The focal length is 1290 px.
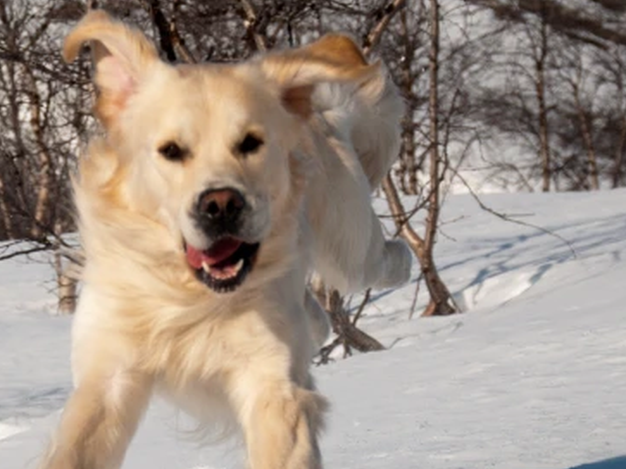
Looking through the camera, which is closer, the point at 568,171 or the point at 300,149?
the point at 300,149

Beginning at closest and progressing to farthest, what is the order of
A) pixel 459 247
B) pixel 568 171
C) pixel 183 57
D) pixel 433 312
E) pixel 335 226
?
pixel 335 226, pixel 183 57, pixel 433 312, pixel 459 247, pixel 568 171

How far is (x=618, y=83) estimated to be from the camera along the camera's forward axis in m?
26.9

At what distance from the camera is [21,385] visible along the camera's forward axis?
9511 mm

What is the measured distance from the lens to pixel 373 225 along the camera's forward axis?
4550mm

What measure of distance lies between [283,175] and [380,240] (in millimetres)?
1420

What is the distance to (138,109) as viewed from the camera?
339cm

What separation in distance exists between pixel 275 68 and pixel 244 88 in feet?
0.68

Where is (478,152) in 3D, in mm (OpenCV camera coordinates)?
(3467, -1714, 27725)

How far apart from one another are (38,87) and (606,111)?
14.7 m

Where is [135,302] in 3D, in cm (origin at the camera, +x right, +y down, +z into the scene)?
(-46, 17, 328)

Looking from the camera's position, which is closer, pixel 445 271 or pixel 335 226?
pixel 335 226

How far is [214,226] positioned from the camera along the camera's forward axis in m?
3.05

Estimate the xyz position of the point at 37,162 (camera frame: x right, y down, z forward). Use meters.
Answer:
(-2.42, -0.63, 11.17)

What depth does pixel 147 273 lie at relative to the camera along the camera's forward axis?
3.27 meters

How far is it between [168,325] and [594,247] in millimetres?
9468

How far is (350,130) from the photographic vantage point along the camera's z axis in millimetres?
4260

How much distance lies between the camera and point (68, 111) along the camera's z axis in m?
9.39

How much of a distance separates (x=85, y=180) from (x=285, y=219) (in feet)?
1.97

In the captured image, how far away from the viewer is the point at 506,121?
26.6 m

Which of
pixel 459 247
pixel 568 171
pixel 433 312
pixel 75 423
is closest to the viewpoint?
pixel 75 423

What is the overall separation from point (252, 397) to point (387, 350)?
14.6ft

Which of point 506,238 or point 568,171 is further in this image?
point 568,171
